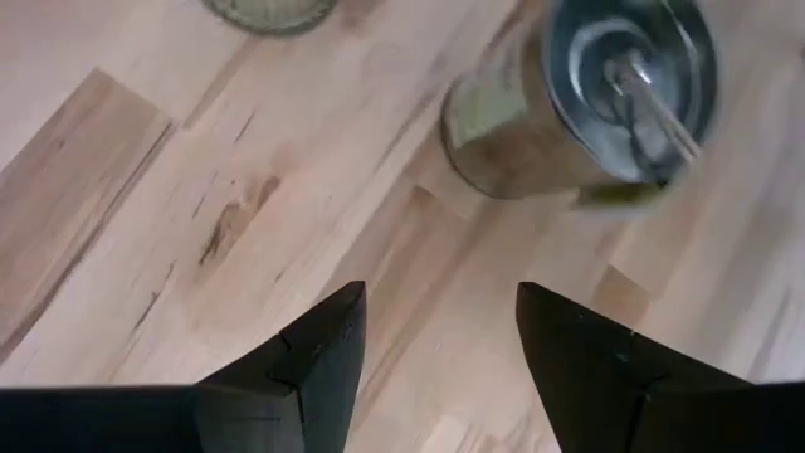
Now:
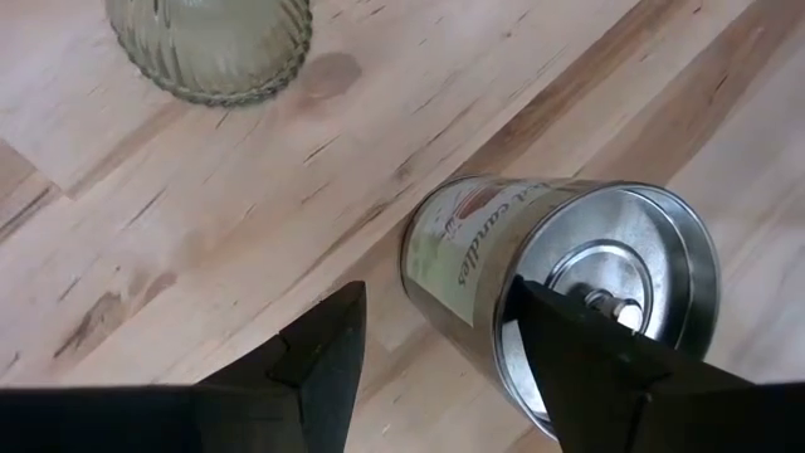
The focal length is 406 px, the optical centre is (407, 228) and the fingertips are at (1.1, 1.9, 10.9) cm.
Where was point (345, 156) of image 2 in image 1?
[389, 60]
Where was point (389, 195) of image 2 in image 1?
[431, 87]
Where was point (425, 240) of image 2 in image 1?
[465, 98]
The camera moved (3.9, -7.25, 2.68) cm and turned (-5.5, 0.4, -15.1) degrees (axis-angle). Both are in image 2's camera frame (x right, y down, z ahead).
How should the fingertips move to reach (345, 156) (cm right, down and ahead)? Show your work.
In image 1: (389, 60)
Lens distortion: small
With the camera's turn undone = (389, 60) rotated by (5.5, -0.4, 15.1) degrees = (437, 14)
Disparity in y = 14 - 156 = -142 px
Pixels from centre = 14 - 228 = -214 px
Depth = (focal length × move down - pixels from centre × move ahead) / disparity = (406 × (-7.25) - (-214) × 2.68) / (-142) = (-2943.5 - (-573.52)) / (-142) = -2369.98 / (-142) = 16.7 cm
Right of the camera = (x - centre x) × depth / focal length = (345 - 407) × 16.7 / 406 = -2.6 cm
Down from the camera = (y - centre y) × depth / focal length = (156 - 228) × 16.7 / 406 = -3.0 cm
From the fingertips = (right, down, depth) - fingertips = (-2.6, -3.0, 16.7) - (1.1, 1.9, 10.9) = (-3.7, -4.9, 5.8) cm
Is that point where the fingertips would close? no
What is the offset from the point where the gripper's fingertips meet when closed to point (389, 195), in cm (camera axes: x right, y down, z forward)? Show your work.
In image 1: (431, 87)
Lens distortion: small
With the camera's turn undone = (431, 87) rotated by (5.5, -0.4, 15.1) degrees = (472, 54)
Disparity in y = 54 - 195 = -141 px
Pixels from centre = 54 - 228 = -174 px
Depth = (focal length × move down - pixels from centre × move ahead) / disparity = (406 × (-7.25) - (-174) × 2.68) / (-141) = (-2943.5 - (-466.32)) / (-141) = -2477.18 / (-141) = 17.6 cm
Right of the camera = (x - centre x) × depth / focal length = (389 - 407) × 17.6 / 406 = -0.8 cm
Down from the camera = (y - centre y) × depth / focal length = (195 - 228) × 17.6 / 406 = -1.4 cm
From the fingertips = (right, down, depth) - fingertips = (-0.8, -1.4, 17.6) - (1.1, 1.9, 10.9) = (-1.9, -3.3, 6.7) cm
Is that point where the fingertips would close? no
